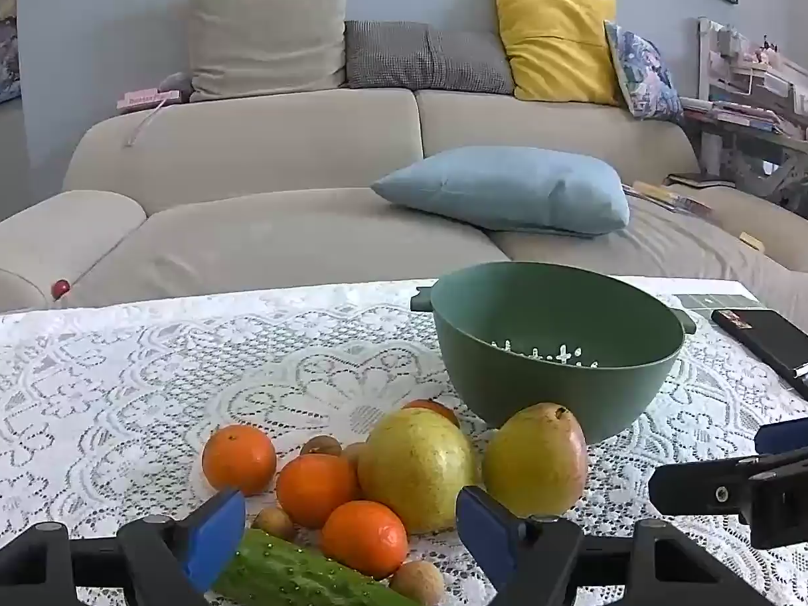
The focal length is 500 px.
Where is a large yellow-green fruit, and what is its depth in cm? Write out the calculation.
Pixel: (415, 460)
Edge pixels: (389, 506), (455, 426)
Size in the image = sqrt((455 - 389)^2 + (506 - 426)^2) = 104 px
True size: about 5.5 cm
Depth = focal length * true size / size in the image = 500 * 5.5 / 104 = 26.4 cm
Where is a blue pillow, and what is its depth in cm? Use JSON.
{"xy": [488, 188], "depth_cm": 77.0}
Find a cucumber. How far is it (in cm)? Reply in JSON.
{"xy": [308, 592], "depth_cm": 20.2}
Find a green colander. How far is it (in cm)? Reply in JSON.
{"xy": [596, 346], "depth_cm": 41.0}
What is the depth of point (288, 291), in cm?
58.9
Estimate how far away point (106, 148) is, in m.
1.130
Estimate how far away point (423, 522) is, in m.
0.246
